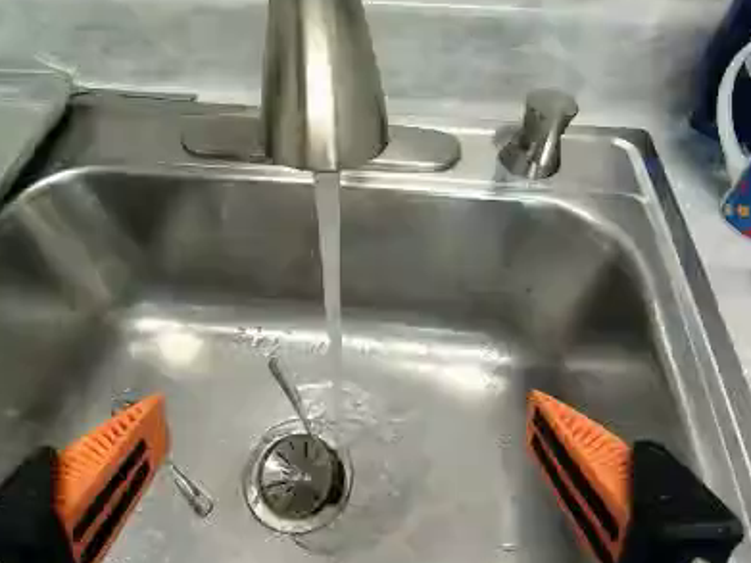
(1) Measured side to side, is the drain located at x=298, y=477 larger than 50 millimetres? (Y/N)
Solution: Y
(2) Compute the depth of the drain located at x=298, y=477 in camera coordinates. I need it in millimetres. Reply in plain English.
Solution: Along the camera's viewing axis, the drain located at x=298, y=477 is 480 millimetres out.
